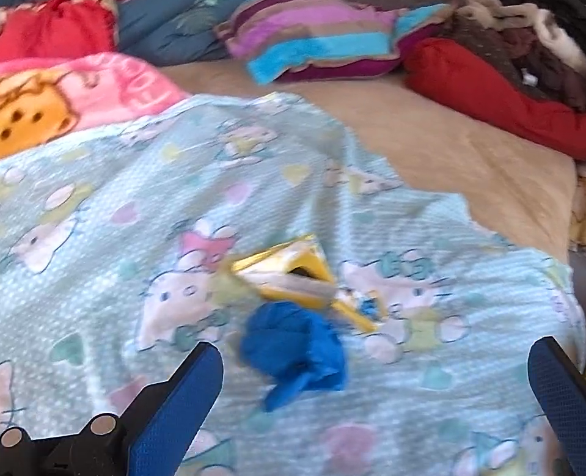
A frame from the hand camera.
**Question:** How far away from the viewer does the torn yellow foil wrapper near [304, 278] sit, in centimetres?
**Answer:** 27.2 centimetres.

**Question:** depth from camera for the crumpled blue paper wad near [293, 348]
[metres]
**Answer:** 0.218 metres.

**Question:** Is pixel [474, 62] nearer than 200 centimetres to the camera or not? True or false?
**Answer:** True.

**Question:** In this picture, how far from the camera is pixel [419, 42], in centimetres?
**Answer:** 74.0 centimetres.

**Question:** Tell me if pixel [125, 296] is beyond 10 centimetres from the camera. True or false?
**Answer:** True.

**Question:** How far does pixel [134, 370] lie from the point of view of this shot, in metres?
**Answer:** 0.214 metres.

